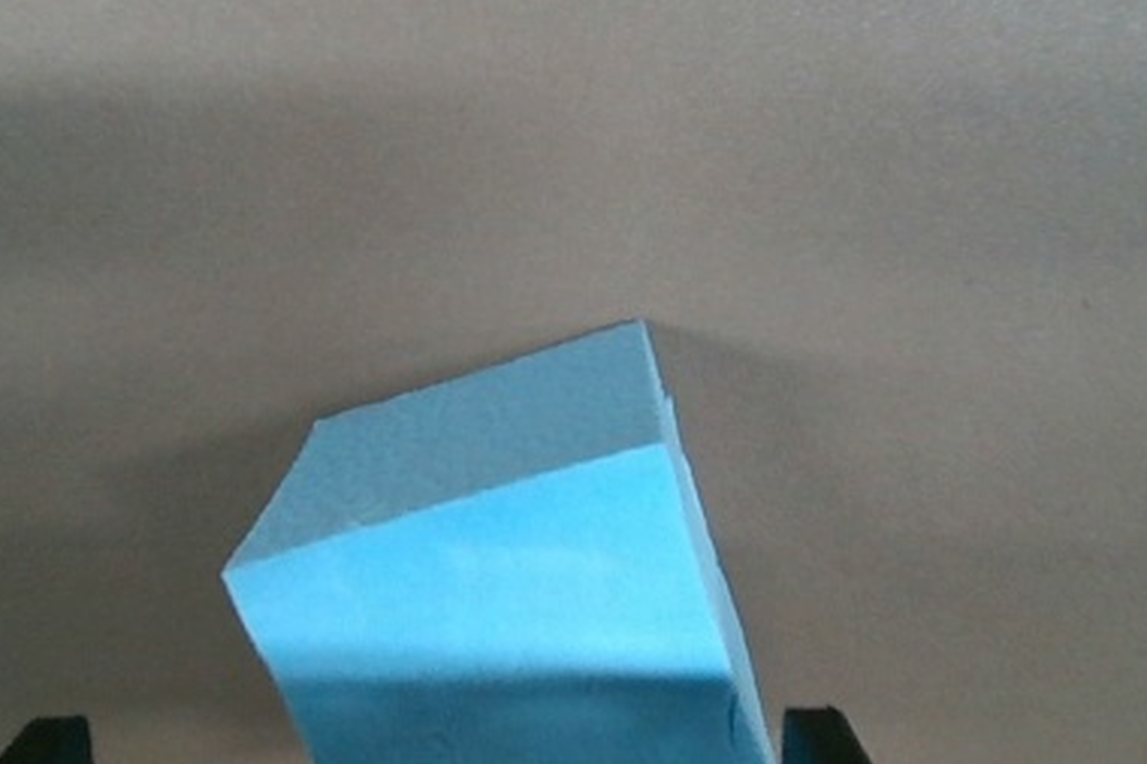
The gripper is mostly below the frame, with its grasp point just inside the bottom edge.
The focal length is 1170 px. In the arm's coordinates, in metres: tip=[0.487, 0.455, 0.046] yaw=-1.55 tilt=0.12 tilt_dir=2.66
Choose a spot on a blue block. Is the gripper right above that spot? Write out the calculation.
Blue block: at (481, 593)
Where the gripper would land: (440, 735)
Error right in the image ≈ 0.008 m
Error up in the image ≈ 0.030 m
Image right, in the arm's axes = (cos(yaw), sin(yaw)) = (cos(-1.55), sin(-1.55)) = (0.021, -1.000)
Image up, in the arm's axes = (-sin(yaw), cos(yaw)) = (1.000, 0.021)
Move = error right × image right + error up × image up = 0.008 × (0.021, -1.000) + 0.030 × (1.000, 0.021) = (0.030, -0.007) m
New position = tip + move = (0.487, 0.455) + (0.030, -0.007) = (0.517, 0.448) m
Distance to move = √(0.030² + (-0.007)²) = 0.031 m
Lined up (within 0.02 m)? 0.031 ≥ 0.02, so no
